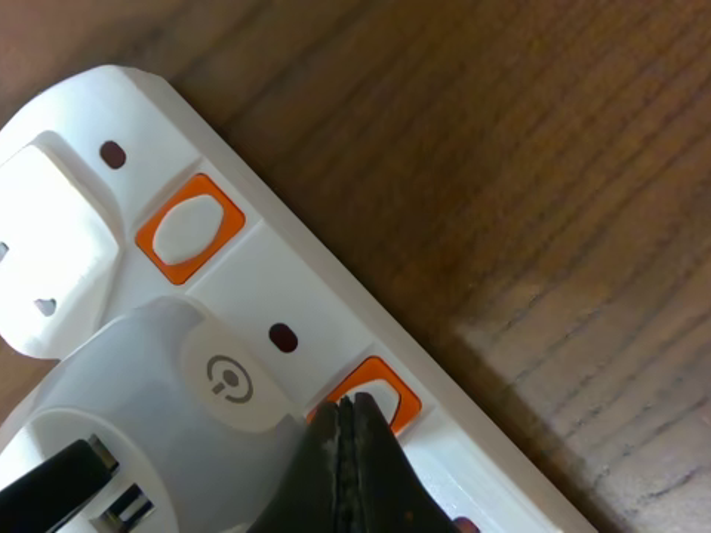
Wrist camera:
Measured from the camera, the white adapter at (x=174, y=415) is 2.9 inches away.
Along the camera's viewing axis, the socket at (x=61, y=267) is 4.0 inches out.
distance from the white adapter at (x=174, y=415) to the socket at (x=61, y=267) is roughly 2.1 inches
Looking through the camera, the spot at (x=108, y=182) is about 3.9 inches away.
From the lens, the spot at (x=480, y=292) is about 4.4 inches away.
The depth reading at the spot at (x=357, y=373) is 3.9 inches.
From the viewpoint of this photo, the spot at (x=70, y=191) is 3.8 inches away.
